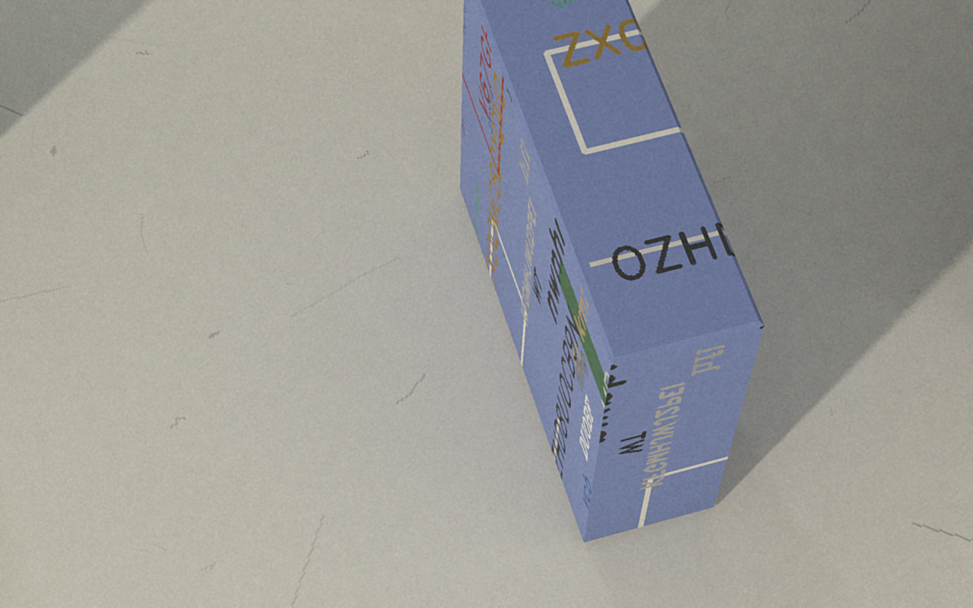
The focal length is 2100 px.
[request] From where this photo was taken, how far away is the spot at 312,359?
[reply] 41.8cm
[request] From where this photo was taken, how far away is the box @ 604,258?
[reply] 34.6cm
[request] From where this photo was taken, how far away is the spot at 584,441?
[reply] 37.4cm
[request] From where this photo was taken, how far away is the spot at 4,450?
[reply] 40.7cm
[request] From where this photo was taken, how far away is the spot at 646,445?
[reply] 36.9cm
[request] From where this photo was taken, how far away is the spot at 639,231?
[reply] 34.9cm
